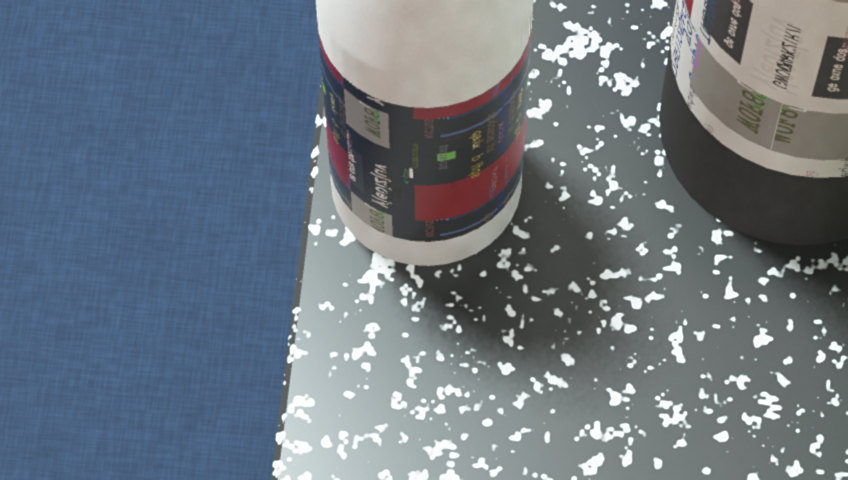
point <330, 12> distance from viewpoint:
59.9 cm.
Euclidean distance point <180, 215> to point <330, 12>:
102.6 cm.
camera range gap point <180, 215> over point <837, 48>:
102.0 cm.
